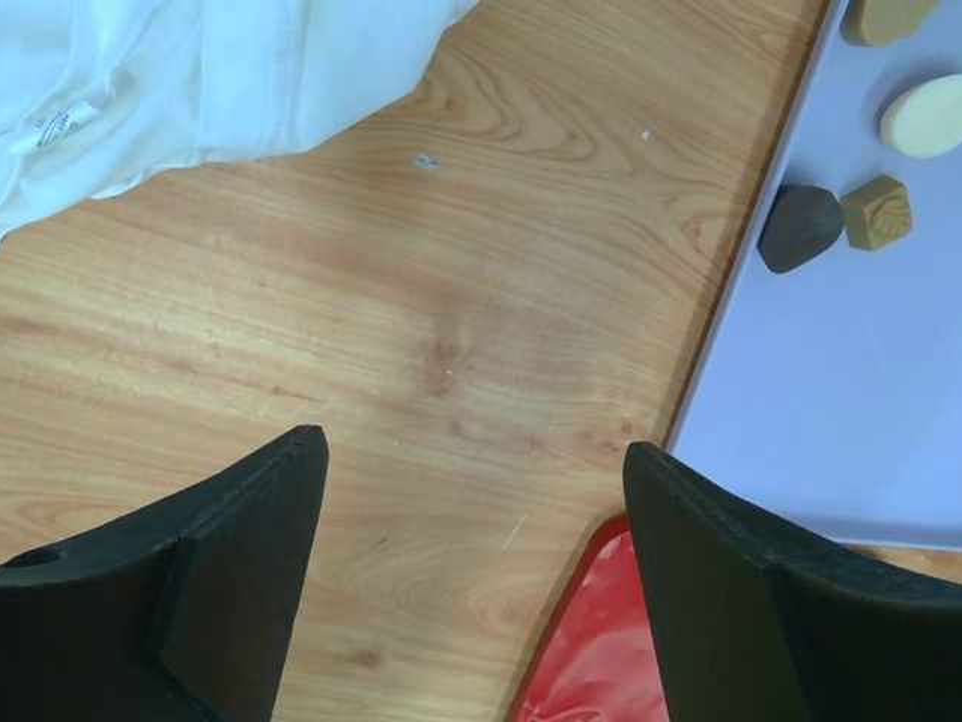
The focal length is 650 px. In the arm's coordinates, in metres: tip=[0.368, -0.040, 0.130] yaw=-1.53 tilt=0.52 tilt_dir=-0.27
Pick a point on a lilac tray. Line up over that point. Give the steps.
Lilac tray: at (910, 408)
Going straight down, the gripper lands at: (427, 305)
Offset right in the picture ≈ 0.236 m
Offset up in the picture ≈ -0.059 m
Picture right, in the arm's axes = (cos(yaw), sin(yaw)) = (cos(-1.53), sin(-1.53)) = (0.041, -0.999)
Picture up, in the arm's axes = (-sin(yaw), cos(yaw)) = (0.999, 0.041)
Move = offset right × picture right + offset up × picture up = 0.236 × (0.041, -0.999) + (-0.059) × (0.999, 0.041) = (-0.049, -0.238) m
Goal = tip + move = (0.368, -0.040) + (-0.049, -0.238) = (0.319, -0.278) m
Distance to move = √((-0.049)² + (-0.238)²) = 0.243 m
Lined up already (within 0.02 m)? 0.243 ≥ 0.02, so no
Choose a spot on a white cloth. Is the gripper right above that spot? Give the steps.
White cloth: at (54, 106)
Going straight down, the gripper lands at: (427, 305)
Offset right in the picture ≈ -0.100 m
Offset up in the picture ≈ 0.072 m
Picture right, in the arm's axes = (cos(yaw), sin(yaw)) = (cos(-1.53), sin(-1.53)) = (0.041, -0.999)
Picture up, in the arm's axes = (-sin(yaw), cos(yaw)) = (0.999, 0.041)
Move = offset right × picture right + offset up × picture up = -0.100 × (0.041, -0.999) + 0.072 × (0.999, 0.041) = (0.068, 0.103) m
Goal = tip + move = (0.368, -0.040) + (0.068, 0.103) = (0.436, 0.063) m
Distance to move = √(0.068² + 0.103²) = 0.123 m
Lined up (within 0.02 m)? 0.123 ≥ 0.02, so no
